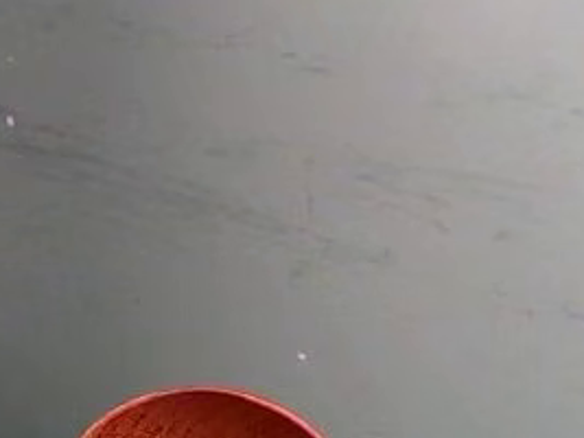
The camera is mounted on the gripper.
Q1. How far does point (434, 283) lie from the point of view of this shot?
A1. Around 676 millimeters.

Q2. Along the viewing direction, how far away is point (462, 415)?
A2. Around 685 millimeters.

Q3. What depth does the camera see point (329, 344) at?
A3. Around 710 millimeters.

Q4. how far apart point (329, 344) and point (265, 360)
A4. Around 57 millimeters.

